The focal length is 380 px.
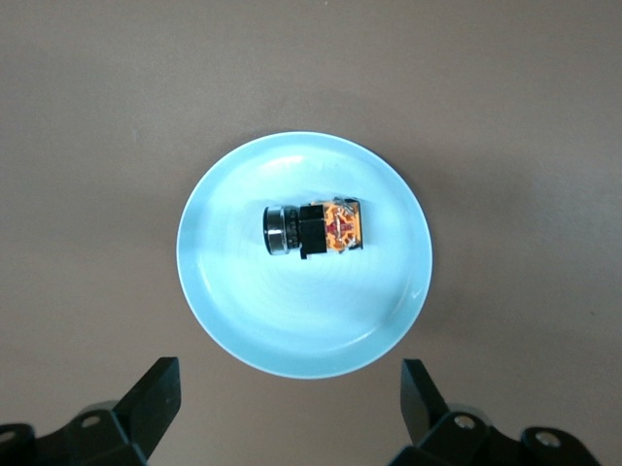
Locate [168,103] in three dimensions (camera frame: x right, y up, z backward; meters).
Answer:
(-0.106, 0.097, -0.273)

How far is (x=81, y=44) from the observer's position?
0.882ft

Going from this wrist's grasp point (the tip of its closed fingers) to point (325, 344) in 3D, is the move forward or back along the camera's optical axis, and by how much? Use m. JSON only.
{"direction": "forward", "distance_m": 0.135}

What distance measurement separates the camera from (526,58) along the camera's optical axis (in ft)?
0.805

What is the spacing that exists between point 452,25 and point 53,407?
45.3 centimetres

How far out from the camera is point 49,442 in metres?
0.102

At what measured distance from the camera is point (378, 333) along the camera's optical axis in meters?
0.288

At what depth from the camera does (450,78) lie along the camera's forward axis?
252mm

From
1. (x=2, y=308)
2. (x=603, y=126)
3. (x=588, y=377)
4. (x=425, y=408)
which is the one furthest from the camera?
(x=2, y=308)

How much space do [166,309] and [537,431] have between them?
0.278 meters

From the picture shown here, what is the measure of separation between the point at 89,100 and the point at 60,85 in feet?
0.078

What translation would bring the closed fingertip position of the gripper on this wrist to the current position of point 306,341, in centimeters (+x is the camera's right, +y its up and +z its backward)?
(0.4, -2.1, -13.6)

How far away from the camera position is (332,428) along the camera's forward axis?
0.321 m

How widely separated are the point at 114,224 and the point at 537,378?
356 millimetres

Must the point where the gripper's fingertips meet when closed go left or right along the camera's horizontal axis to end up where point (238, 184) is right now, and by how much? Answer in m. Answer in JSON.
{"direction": "left", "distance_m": 0.045}

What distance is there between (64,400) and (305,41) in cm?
36.9

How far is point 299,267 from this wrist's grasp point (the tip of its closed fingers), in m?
0.129

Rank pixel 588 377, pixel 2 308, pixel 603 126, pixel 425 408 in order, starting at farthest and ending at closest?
1. pixel 2 308
2. pixel 588 377
3. pixel 603 126
4. pixel 425 408

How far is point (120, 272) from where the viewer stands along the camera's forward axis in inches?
12.06

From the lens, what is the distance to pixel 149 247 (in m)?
0.299

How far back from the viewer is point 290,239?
0.259 m

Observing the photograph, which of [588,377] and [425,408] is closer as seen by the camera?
[425,408]

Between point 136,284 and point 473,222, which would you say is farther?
point 136,284

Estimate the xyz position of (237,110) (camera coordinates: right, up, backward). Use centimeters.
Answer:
(-5.5, 9.1, -27.0)

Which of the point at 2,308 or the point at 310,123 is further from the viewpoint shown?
the point at 2,308

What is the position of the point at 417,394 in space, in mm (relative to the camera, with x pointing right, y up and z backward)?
(35, -53, -127)

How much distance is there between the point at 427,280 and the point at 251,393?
178mm
